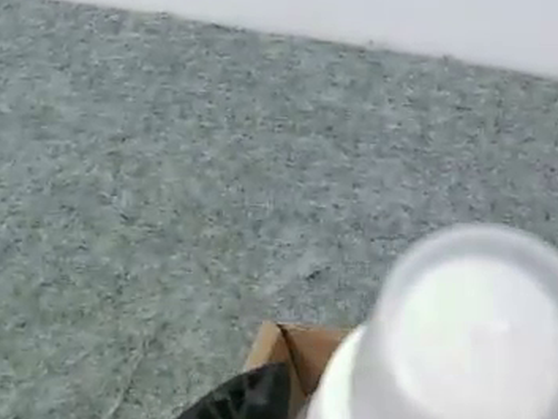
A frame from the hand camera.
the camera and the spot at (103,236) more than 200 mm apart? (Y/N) Y
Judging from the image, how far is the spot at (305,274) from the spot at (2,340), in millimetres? 149 mm
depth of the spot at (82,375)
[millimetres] 348 mm
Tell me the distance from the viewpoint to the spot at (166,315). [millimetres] 363 mm
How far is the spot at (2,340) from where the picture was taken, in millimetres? 366 mm
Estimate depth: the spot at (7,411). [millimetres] 342 mm
